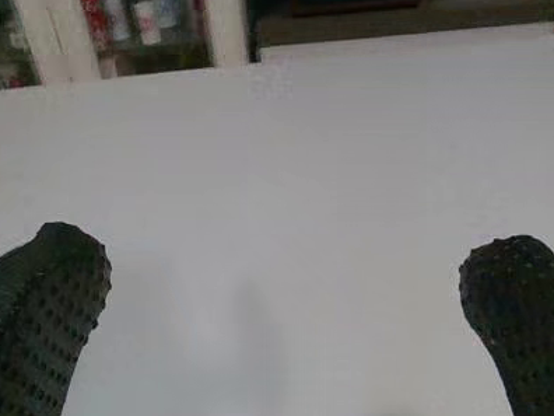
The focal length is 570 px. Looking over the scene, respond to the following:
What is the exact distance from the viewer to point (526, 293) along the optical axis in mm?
87

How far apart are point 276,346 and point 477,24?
82.9 centimetres

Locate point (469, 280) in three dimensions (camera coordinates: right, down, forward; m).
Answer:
(0.035, 0.013, 0.104)

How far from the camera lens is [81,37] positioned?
99.7 centimetres

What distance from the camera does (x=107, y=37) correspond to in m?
1.03

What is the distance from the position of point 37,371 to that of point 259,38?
96.7 cm

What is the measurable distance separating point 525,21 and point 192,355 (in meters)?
0.87

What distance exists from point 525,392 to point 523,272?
0.02 metres

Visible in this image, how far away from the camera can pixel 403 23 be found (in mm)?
935

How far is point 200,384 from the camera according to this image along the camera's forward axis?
0.23 metres

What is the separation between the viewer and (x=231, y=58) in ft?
3.27

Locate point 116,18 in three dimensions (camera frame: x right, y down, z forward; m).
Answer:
(-0.297, -0.350, 1.032)

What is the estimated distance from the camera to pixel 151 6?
3.297ft

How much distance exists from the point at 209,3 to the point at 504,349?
0.95 m

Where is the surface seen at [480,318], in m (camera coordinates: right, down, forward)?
(0.036, 0.019, 0.101)

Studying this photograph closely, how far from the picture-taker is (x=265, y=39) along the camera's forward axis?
0.98 m

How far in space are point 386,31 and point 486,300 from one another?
0.91 m

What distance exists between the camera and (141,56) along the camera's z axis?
1.05 m
